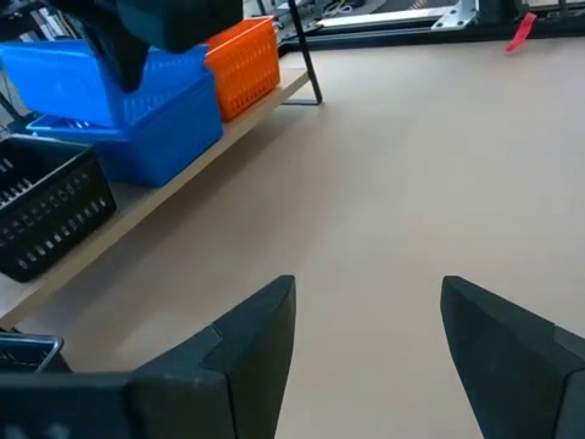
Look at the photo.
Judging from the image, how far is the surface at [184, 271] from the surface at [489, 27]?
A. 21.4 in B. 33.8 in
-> A
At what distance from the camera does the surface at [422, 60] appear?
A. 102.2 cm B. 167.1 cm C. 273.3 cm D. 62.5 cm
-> D
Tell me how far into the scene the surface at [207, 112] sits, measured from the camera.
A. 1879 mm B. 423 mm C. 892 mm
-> B
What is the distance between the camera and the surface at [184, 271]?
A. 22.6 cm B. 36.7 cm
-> B
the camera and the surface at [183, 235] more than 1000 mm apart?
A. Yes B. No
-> B
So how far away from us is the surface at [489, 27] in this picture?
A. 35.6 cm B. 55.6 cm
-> B
